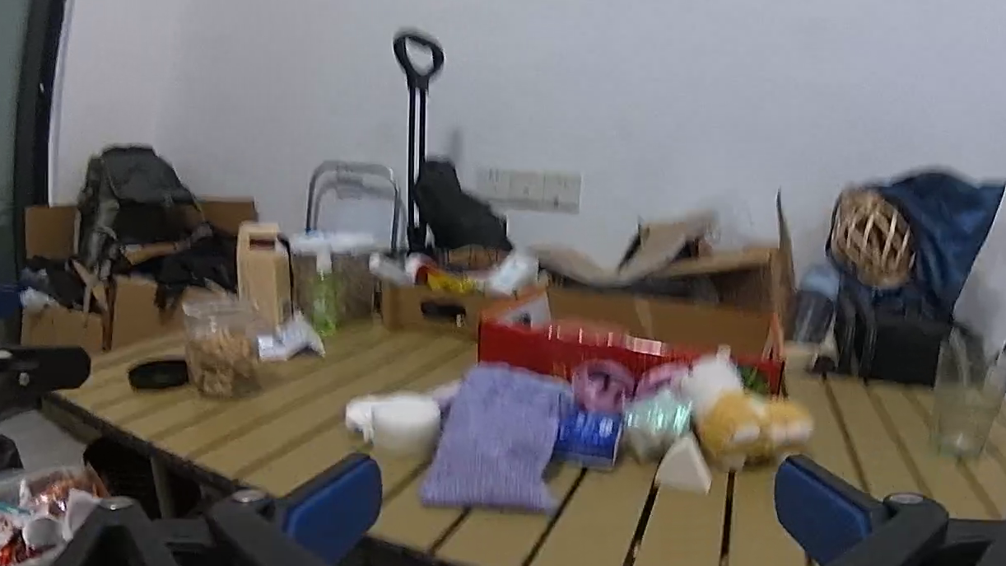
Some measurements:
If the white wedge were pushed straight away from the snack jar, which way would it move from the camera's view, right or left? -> right
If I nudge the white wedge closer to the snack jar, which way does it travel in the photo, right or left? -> left
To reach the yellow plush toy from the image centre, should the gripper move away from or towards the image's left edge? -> away from
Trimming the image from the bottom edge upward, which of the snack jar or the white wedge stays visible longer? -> the snack jar
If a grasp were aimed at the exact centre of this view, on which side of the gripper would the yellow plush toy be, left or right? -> right
